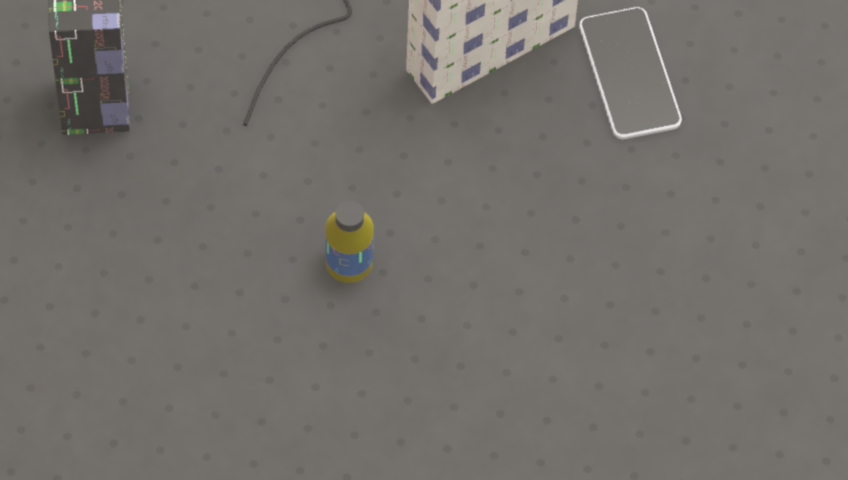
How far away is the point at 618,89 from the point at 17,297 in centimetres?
69.4

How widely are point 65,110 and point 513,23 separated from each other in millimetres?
492

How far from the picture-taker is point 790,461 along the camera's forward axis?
3.43 m

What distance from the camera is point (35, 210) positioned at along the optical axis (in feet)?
11.65

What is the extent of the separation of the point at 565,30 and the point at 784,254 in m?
0.36

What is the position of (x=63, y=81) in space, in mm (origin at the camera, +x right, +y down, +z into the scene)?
(-381, -167, 3503)

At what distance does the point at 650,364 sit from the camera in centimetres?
347.9

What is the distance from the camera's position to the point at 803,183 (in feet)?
11.79

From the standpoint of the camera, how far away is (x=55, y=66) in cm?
347.6

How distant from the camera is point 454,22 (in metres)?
3.51

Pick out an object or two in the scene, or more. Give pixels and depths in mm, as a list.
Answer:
- box (89, 65): 3479 mm
- bottle (349, 243): 3451 mm

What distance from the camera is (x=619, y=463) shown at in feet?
11.23

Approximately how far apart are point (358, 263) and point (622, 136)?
0.34 metres

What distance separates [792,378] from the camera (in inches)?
136.84

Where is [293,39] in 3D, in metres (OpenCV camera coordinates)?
(-0.144, -0.221, 3.659)
